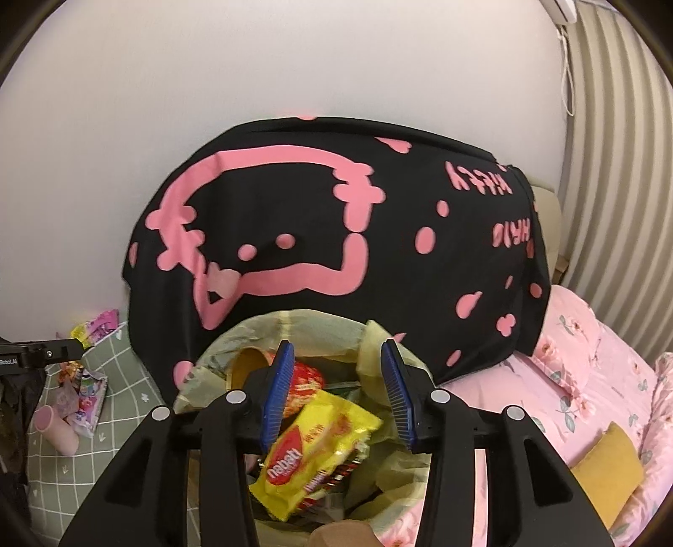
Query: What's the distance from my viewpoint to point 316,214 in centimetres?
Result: Approximately 29.3 centimetres.
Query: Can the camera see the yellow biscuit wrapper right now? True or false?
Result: True.
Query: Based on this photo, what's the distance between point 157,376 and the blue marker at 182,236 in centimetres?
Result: I don't see a blue marker.
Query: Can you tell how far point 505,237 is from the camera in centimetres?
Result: Approximately 51.7 centimetres.
